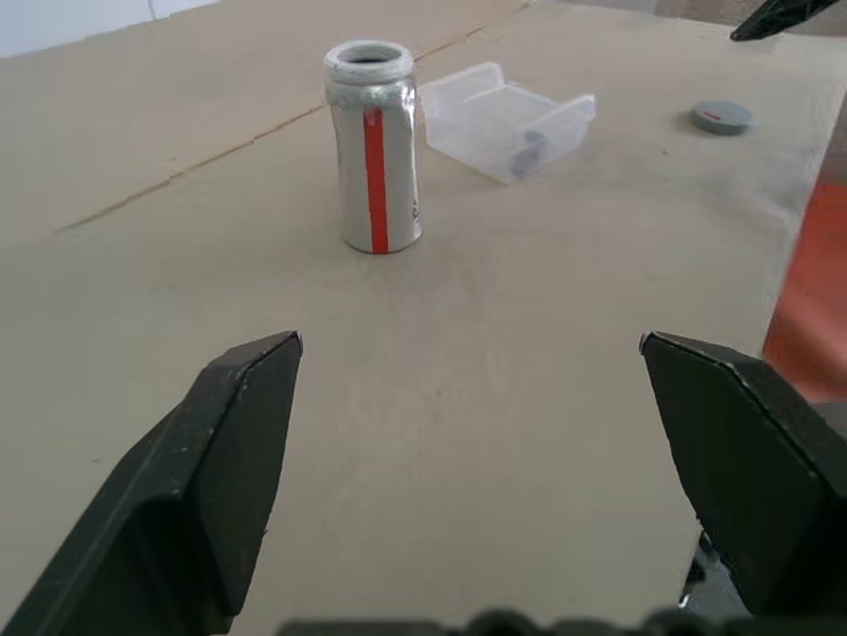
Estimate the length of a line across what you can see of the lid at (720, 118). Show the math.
Actual size ~ 5.1 cm
Opposite edges: (690, 118), (752, 118)
Size in the image = 752 - 690 = 62 px
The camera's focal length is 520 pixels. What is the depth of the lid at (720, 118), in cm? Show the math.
Distance = focal length * actual size / size in the image = 520 * 5.1 / 62 = 42.8 cm
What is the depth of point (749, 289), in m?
0.287
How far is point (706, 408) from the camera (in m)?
0.083
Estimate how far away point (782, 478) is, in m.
0.064
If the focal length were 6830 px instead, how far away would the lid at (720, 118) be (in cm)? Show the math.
Distance = focal length * actual size / size in the image = 6830 * 5.1 / 62 = 561.8 cm
